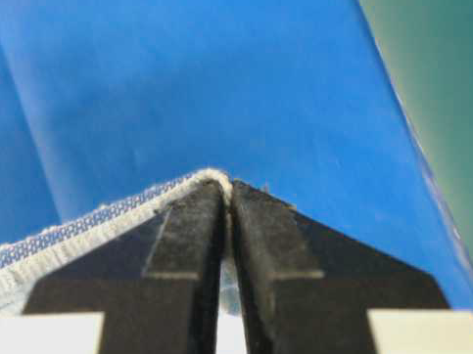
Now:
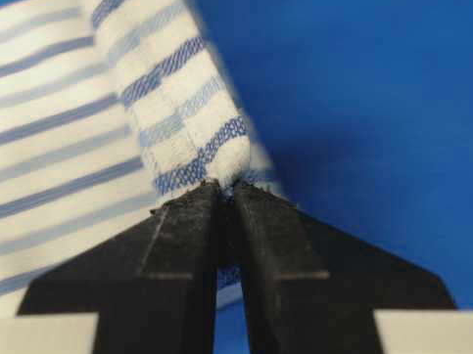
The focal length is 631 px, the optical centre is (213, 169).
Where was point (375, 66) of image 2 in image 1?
hidden
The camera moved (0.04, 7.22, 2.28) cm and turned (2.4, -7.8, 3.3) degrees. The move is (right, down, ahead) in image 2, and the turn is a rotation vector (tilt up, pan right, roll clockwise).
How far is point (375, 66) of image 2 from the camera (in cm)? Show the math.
Match in image 1: hidden, so can't triangulate
Estimated depth ≈ 25.3 cm
